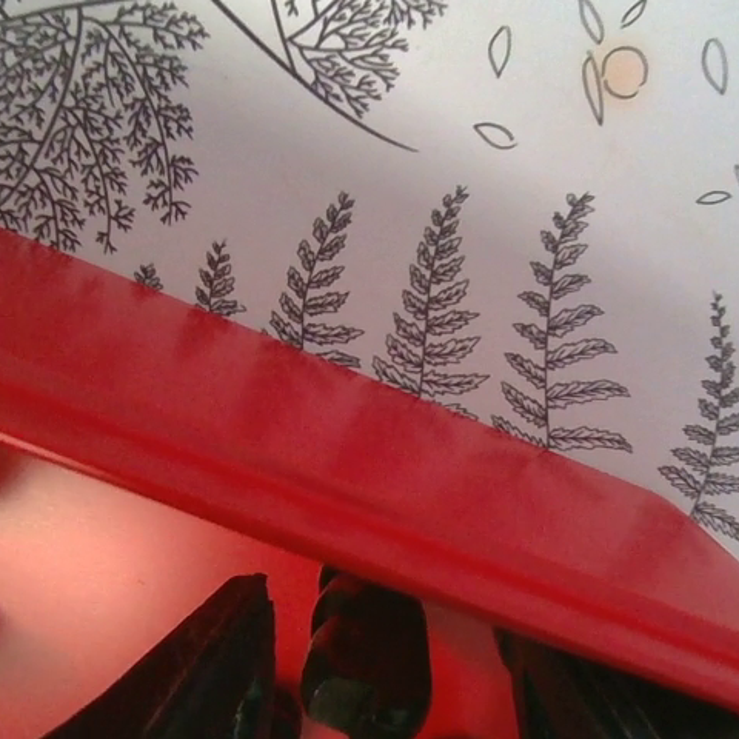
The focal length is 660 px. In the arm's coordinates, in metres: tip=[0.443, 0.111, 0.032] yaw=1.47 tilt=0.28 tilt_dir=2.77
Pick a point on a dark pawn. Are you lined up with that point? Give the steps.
Dark pawn: at (364, 685)
Where the gripper would land: (405, 610)
Error right in the picture ≈ -0.005 m
Error up in the picture ≈ 0.000 m
Picture right, in the arm's axes = (cos(yaw), sin(yaw)) = (cos(1.47), sin(1.47)) = (0.101, 0.995)
Picture up, in the arm's axes = (-sin(yaw), cos(yaw)) = (-0.995, 0.101)
Move = error right × picture right + error up × picture up = -0.005 × (0.101, 0.995) + 0.000 × (-0.995, 0.101) = (-0.001, -0.005) m
Goal = tip + move = (0.443, 0.111) + (-0.001, -0.005) = (0.442, 0.106) m
Distance to move = √((-0.001)² + (-0.005)²) = 0.005 m
Lined up (within 0.02 m)? 0.005 < 0.02, so yes
